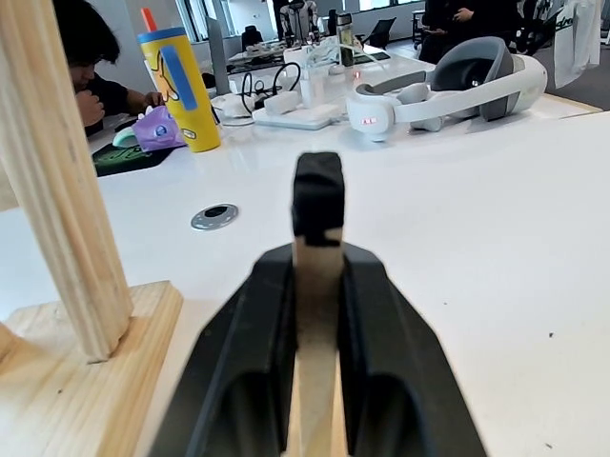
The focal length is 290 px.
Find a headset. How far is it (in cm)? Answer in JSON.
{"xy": [509, 90], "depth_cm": 40.7}
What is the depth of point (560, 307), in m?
0.177
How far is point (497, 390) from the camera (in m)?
0.147
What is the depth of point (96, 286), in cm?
16.2
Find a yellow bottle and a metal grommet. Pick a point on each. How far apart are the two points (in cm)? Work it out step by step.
Yellow bottle: at (166, 48), depth ≈ 48.9 cm
Metal grommet: at (216, 216), depth ≈ 34.2 cm
Offset in the image plane ≈ 32.6 cm
Depth offset = 48.9 - 34.2 = 14.7 cm
Straight-line distance = √(offset in the image plane² + depth offset²) = √(32.6² + 14.7²) = 35.8 cm
